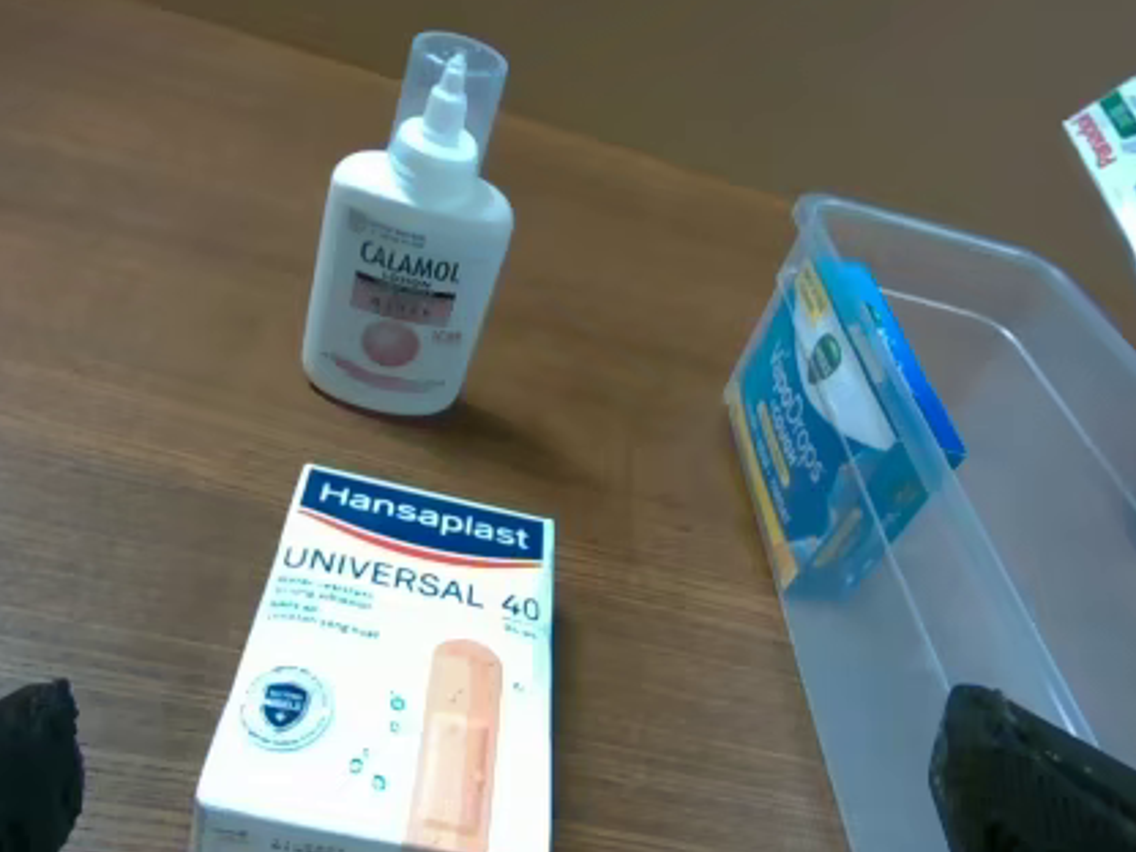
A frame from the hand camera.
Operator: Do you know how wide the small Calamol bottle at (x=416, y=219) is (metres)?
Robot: From the image, the width of the small Calamol bottle at (x=416, y=219) is estimated at 0.061 m.
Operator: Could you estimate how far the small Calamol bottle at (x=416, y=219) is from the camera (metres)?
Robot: The estimated depth of the small Calamol bottle at (x=416, y=219) from the camera is 0.287 m.
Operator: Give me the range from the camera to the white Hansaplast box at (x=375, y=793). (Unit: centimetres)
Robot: The white Hansaplast box at (x=375, y=793) appears at a camera distance of 20.3 cm.
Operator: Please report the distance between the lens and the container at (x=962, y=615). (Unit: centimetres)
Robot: Seen from the camera, the container at (x=962, y=615) lies at a depth of 23.9 cm.
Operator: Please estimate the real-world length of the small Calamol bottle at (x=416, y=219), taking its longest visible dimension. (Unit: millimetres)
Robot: In real life, the small Calamol bottle at (x=416, y=219) is about 137 mm long.
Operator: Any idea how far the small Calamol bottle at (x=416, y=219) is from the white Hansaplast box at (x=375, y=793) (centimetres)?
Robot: The real-world distance between the small Calamol bottle at (x=416, y=219) and the white Hansaplast box at (x=375, y=793) is approximately 17.2 cm.
